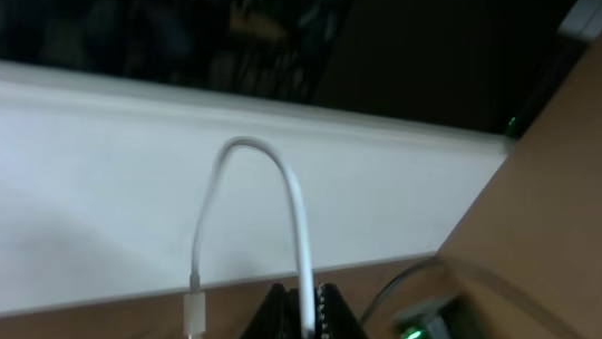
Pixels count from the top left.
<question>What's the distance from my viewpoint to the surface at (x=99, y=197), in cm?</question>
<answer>48.7</answer>
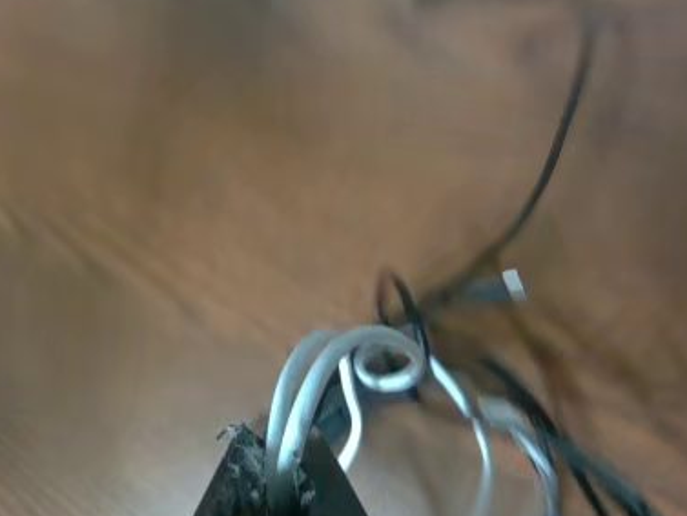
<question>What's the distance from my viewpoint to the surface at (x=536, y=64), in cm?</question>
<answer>38.5</answer>
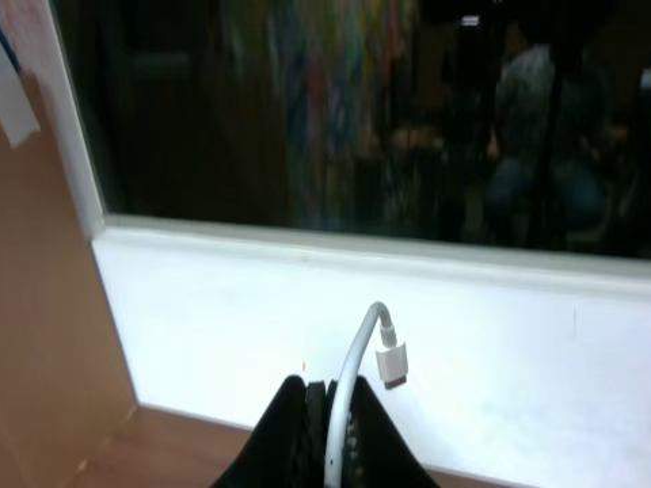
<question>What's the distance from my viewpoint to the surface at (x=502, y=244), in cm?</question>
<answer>59.2</answer>
